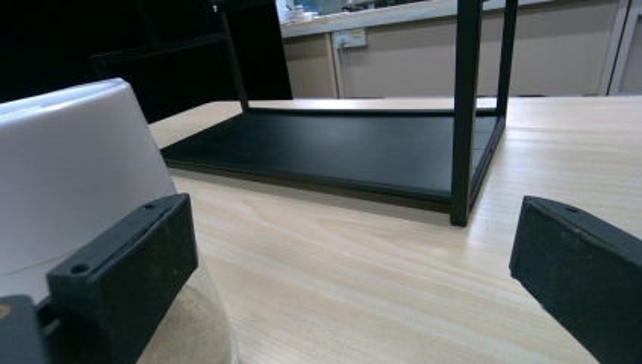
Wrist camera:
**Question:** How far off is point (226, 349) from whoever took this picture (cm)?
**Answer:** 9.6 cm

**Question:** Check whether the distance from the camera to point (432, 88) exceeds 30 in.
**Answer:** yes

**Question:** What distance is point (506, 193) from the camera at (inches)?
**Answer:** 6.8 in

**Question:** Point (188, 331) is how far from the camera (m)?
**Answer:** 0.080 m

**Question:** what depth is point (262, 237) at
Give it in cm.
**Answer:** 17.1 cm

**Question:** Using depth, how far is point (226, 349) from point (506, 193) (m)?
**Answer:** 0.153 m

